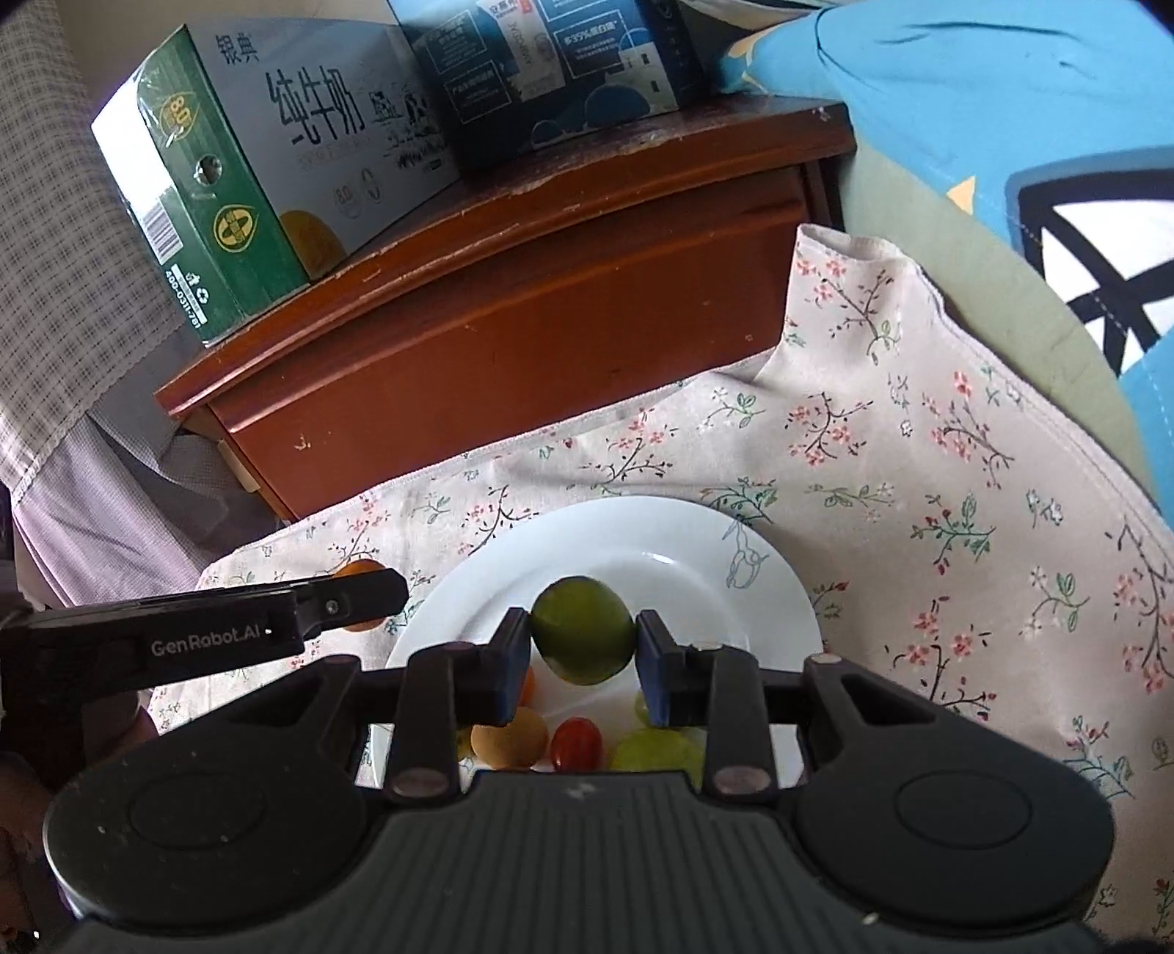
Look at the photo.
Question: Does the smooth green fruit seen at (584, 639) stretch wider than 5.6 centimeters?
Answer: No.

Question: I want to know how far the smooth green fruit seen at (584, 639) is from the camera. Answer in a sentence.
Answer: In this image, the depth of the smooth green fruit seen at (584, 639) is roughly 13 centimeters.

